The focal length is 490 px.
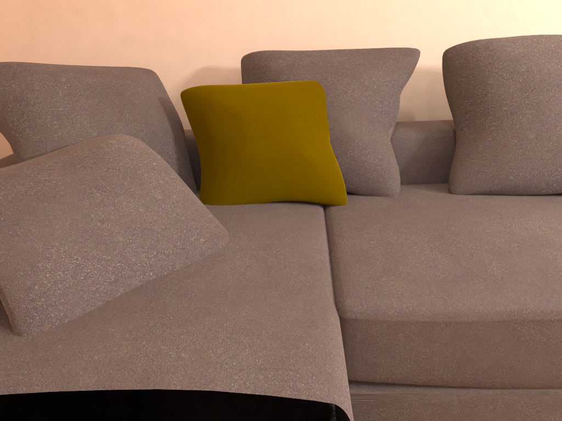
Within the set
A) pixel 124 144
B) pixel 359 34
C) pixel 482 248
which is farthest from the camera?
pixel 359 34

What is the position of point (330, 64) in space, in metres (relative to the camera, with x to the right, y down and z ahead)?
(0.20, -0.59, 1.98)

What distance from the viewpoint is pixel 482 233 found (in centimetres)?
143

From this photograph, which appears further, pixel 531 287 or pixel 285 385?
pixel 531 287

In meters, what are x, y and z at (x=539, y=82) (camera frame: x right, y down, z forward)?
(0.92, -0.46, 1.73)

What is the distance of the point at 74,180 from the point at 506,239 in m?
1.20

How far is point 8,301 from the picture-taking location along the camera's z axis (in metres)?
1.05

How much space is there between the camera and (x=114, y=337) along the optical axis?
101 cm

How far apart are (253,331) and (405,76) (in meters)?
1.36

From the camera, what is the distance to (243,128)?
5.80 ft

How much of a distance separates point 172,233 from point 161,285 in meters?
0.16

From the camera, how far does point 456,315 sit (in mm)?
1148

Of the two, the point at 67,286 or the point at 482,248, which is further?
the point at 482,248

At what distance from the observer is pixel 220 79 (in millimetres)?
2402

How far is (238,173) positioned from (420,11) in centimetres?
123

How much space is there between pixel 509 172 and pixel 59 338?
155 centimetres

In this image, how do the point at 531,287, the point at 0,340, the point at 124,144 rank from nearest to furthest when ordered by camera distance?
the point at 0,340 < the point at 531,287 < the point at 124,144

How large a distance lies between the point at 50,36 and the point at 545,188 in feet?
7.53

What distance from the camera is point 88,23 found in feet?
7.66

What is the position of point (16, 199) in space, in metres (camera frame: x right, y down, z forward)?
(-0.64, -0.03, 1.18)

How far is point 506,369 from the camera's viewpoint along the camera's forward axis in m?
1.19

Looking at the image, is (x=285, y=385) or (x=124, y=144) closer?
(x=285, y=385)

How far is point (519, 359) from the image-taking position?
3.86 feet
